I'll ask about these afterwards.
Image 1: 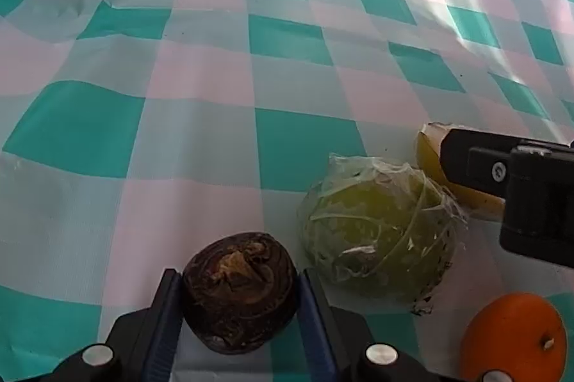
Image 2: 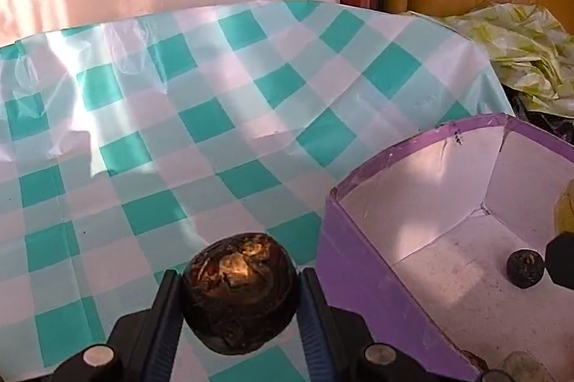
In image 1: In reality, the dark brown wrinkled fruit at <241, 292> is 3.6 cm wide.
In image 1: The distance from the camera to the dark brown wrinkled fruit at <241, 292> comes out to 10.7 cm.
